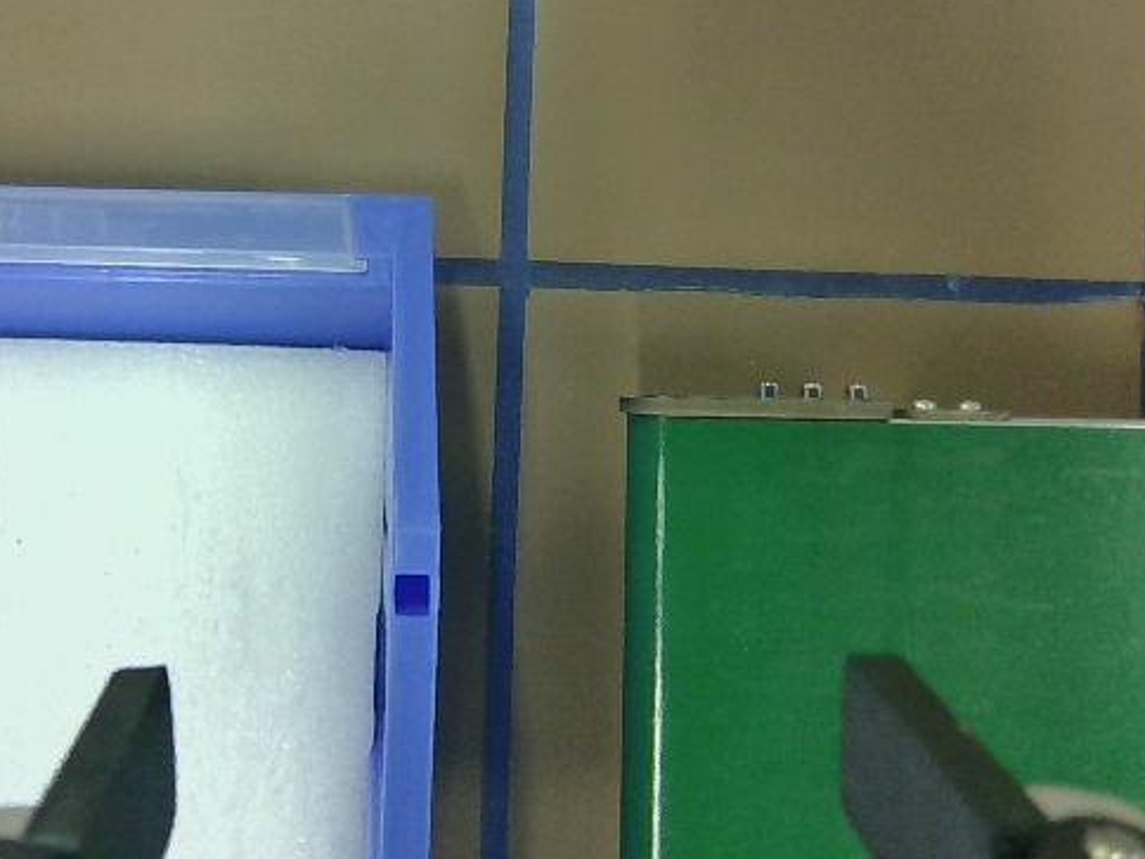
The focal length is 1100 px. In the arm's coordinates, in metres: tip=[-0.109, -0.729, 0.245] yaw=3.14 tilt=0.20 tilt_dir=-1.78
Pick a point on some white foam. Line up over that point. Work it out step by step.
White foam: pixel (100, 505)
Going straight down, the gripper lands at: (450, 563)
Gap right in the image ≈ -0.112 m
Gap up in the image ≈ 0.005 m
Image right, in the arm's axes = (cos(yaw), sin(yaw)) = (cos(3.14), sin(3.14)) = (-1.000, 0.002)
Image up, in the arm's axes = (-sin(yaw), cos(yaw)) = (-0.002, -1.000)
Move = gap right * image right + gap up * image up = -0.112 * (-1.000, 0.002) + 0.005 * (-0.002, -1.000) = (0.112, -0.005) m
Goal = tip + move = (-0.109, -0.729) + (0.112, -0.005) = (0.003, -0.734) m
Length of the move = sqrt(0.112^2 + (-0.005)^2) = 0.112 m
Lined up before the move (within 0.02 m)? 0.112 >= 0.02, so no
